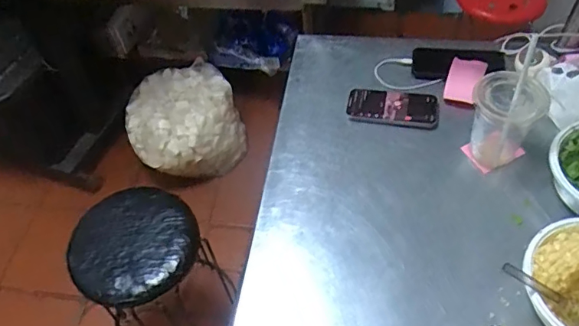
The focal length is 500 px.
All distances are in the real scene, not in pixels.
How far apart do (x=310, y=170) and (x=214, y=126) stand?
1.002m

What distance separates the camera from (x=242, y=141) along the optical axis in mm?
1912

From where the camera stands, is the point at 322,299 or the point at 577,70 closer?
the point at 322,299

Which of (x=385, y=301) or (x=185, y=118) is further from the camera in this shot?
(x=185, y=118)

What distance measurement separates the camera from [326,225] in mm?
730

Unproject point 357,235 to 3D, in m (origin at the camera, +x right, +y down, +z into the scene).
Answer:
(0.096, 0.103, 0.716)

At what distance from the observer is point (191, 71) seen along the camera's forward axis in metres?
1.901

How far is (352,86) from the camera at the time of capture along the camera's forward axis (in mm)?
912

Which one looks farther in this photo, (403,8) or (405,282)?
(403,8)

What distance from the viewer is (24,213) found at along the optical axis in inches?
67.36

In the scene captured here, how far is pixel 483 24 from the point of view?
1.847 meters

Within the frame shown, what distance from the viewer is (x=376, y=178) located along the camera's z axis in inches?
30.57

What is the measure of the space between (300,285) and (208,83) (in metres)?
1.295

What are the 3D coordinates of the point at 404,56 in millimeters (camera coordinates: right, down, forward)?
(219, -203, 958)

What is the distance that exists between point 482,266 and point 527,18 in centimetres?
149.7

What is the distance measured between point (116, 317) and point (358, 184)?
39.71 inches

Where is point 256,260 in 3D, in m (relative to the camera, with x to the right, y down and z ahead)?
(-0.047, 0.136, 0.704)

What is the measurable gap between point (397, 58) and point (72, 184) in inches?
50.00

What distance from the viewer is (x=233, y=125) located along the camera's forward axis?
182.6 cm

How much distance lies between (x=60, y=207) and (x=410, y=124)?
4.356 feet

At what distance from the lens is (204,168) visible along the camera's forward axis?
1.796m

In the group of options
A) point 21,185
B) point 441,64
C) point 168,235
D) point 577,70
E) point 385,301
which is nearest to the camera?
point 385,301

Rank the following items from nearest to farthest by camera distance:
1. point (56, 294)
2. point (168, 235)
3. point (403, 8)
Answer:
1. point (168, 235)
2. point (56, 294)
3. point (403, 8)
